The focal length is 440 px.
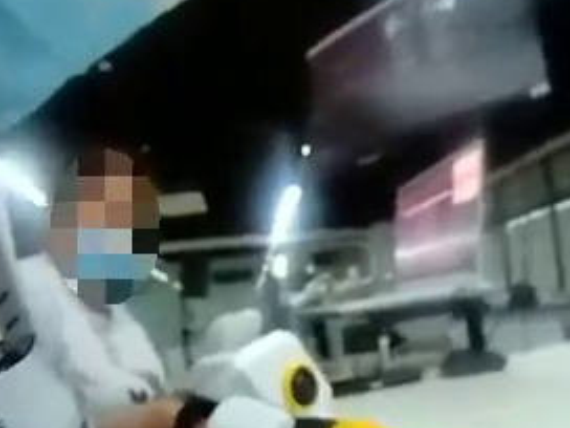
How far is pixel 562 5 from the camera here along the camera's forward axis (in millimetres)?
2445

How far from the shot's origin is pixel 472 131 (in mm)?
746

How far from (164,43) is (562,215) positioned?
378.1 cm

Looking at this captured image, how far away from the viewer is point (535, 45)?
0.616 metres

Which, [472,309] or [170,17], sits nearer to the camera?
[472,309]

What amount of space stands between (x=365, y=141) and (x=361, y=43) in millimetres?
247

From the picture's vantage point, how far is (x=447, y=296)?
63.1cm

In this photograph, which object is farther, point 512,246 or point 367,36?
point 512,246

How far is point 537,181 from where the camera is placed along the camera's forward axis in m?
3.964

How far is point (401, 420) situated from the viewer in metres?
0.378

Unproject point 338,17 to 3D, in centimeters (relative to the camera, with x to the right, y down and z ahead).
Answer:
(25.6, -133.0, 284.1)

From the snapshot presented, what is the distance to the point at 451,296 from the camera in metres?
0.633

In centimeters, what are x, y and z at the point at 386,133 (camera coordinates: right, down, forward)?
(19.8, -16.5, 88.2)

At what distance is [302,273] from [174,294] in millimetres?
1371

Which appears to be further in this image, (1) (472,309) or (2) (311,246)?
(2) (311,246)

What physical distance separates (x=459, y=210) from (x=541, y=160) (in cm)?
392.6

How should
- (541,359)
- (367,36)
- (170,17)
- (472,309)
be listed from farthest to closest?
(170,17) → (367,36) → (472,309) → (541,359)

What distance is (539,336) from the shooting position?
6.619 feet

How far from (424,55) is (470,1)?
5.62 inches

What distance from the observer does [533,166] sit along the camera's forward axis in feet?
13.226

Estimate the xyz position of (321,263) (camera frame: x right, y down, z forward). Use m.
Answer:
(0.383, 0.509, 4.620)

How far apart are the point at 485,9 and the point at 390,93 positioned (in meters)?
0.258

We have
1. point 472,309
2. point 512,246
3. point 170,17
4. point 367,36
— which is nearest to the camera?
point 472,309
